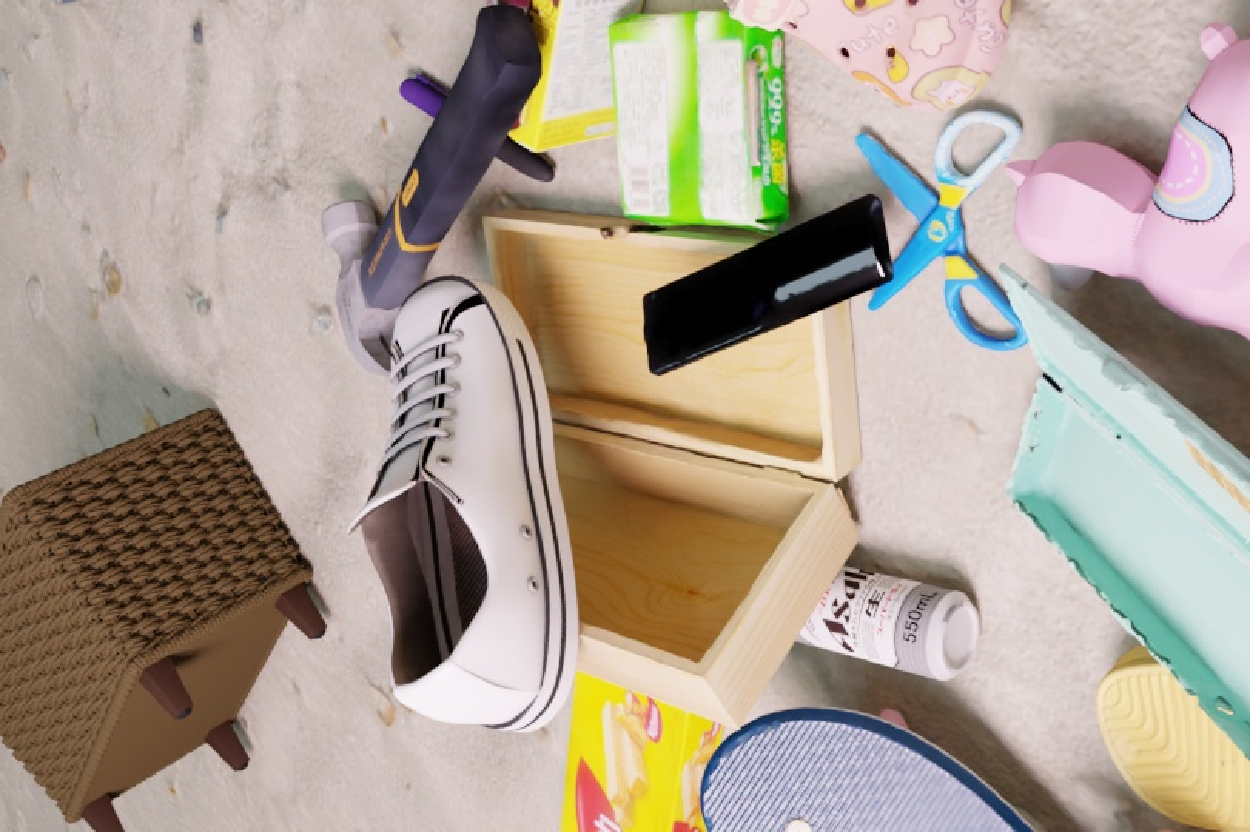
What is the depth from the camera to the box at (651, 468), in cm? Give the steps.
Edge pixels: (625, 222), (736, 728)
Actual size parallel to the image plane ≈ 28.1 cm
Size in the image = √((736 - 625)² + (728 - 222)²) = 518 px
Focal length ≈ 1410 px
Distance from the camera = focal length × actual size / size in the image = 1410 × 28.1 / 518 = 76.5 cm
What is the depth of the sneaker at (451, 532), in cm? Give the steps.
Edge pixels: (431, 279), (500, 731)
Actual size parallel to the image plane ≈ 23.0 cm
Size in the image = √((500 - 431)² + (731 - 279)²) = 457 px
Distance from the camera = focal length × actual size / size in the image = 1410 × 23.0 / 457 = 71.0 cm
